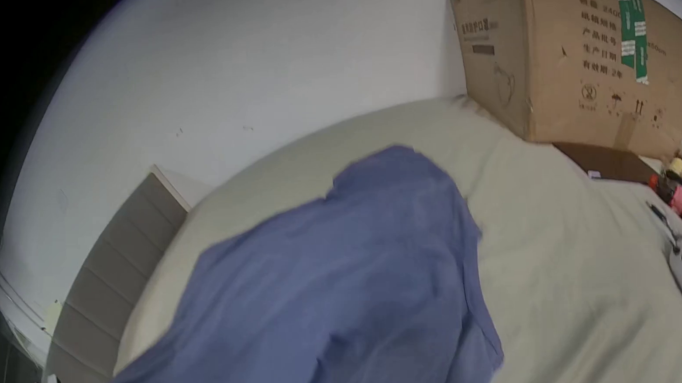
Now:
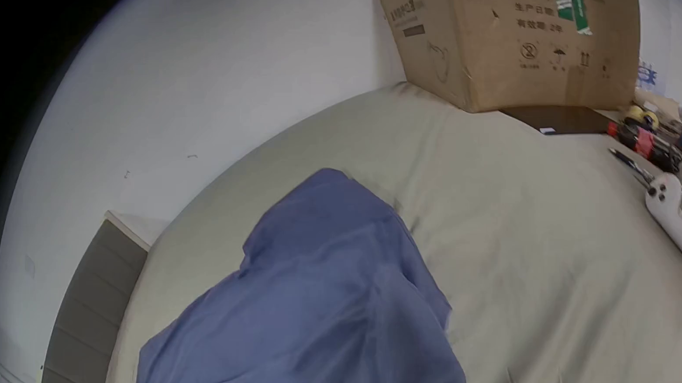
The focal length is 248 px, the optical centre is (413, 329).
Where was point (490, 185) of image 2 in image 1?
[536, 215]
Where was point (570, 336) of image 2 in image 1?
[584, 366]
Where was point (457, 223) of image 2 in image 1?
[503, 249]
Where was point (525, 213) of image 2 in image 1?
[563, 248]
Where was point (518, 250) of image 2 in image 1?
[553, 283]
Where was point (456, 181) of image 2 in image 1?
[505, 206]
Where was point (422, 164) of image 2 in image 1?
[475, 181]
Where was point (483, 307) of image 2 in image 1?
[516, 330]
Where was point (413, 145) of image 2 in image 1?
[467, 159]
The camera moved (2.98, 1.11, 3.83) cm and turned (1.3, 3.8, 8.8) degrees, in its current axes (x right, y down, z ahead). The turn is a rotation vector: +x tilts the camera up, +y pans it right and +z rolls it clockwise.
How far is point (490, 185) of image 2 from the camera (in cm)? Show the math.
Match in image 1: (536, 215)
Lens distortion: too large to triangulate
Depth by eye: about 31.4 cm
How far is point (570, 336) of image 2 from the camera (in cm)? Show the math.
Match in image 1: (584, 366)
Lens distortion: too large to triangulate
Depth by eye: about 19.4 cm
